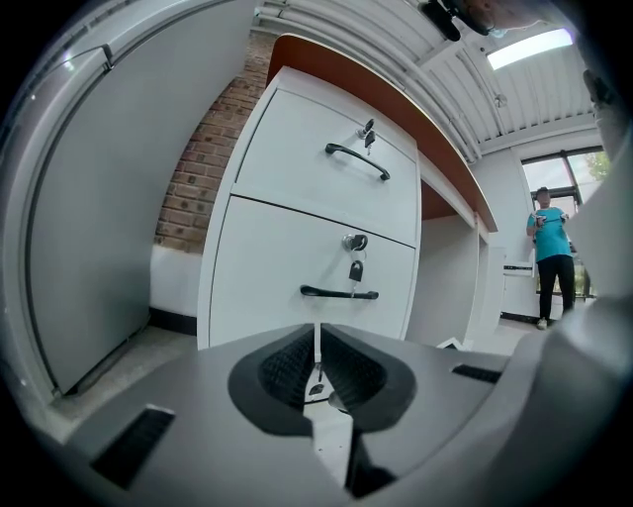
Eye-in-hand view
Taking depth into account, the spot at x=278, y=180 and the spot at x=314, y=167 are 4.8cm apart.
Along the optical axis, the spot at x=441, y=248 lies beyond the spot at x=265, y=277 by 44.2cm.
The spot at x=314, y=167 lies at roughly 16.7cm from the camera.
In this image, the depth of the spot at x=289, y=220 is roughly 15.6cm.
Depth-wise, of the spot at x=206, y=296 and the spot at x=278, y=180, the nearer is the spot at x=206, y=296.
